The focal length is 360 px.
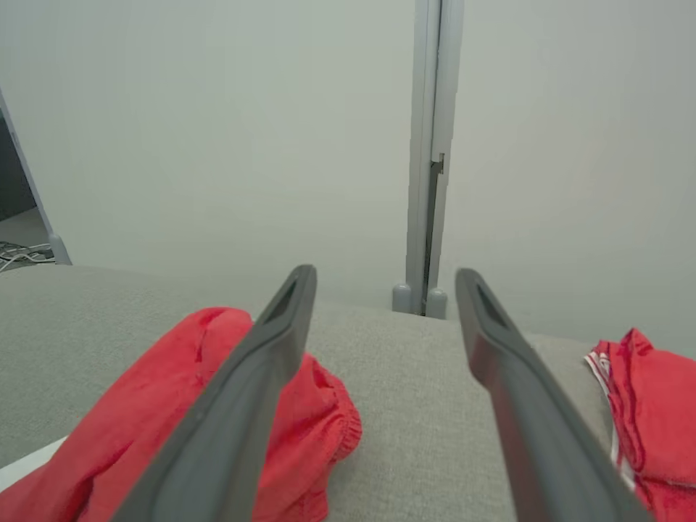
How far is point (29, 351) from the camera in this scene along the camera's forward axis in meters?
0.375

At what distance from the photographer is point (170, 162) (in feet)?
2.528

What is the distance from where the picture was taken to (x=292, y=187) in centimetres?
69.3

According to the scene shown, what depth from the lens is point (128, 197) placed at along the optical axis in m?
0.861

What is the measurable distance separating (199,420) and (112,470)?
0.469 feet

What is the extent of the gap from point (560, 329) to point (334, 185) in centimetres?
50.0

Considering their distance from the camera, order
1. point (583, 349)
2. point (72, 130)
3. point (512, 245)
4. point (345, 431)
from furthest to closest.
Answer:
1. point (72, 130)
2. point (512, 245)
3. point (583, 349)
4. point (345, 431)

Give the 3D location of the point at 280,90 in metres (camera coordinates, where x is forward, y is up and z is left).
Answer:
(0.618, 0.293, 0.115)

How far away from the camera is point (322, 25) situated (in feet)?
1.796

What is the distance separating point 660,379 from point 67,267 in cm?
75.7

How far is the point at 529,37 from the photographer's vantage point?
45.3 cm

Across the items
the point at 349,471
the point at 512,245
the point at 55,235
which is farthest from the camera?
the point at 55,235

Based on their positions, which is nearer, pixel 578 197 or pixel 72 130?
pixel 578 197

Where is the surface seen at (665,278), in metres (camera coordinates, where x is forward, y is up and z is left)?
(0.514, -0.029, -0.519)

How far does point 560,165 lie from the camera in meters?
0.506

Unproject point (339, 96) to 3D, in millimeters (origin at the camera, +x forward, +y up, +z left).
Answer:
(585, 271, 13)

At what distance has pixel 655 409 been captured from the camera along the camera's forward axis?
0.744 ft

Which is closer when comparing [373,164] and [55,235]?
[373,164]

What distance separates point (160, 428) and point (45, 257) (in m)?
1.602

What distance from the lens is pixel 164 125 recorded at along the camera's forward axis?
28.96 inches

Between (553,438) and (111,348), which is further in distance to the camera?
(111,348)

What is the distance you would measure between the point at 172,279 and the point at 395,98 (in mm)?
430

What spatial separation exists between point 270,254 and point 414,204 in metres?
0.338
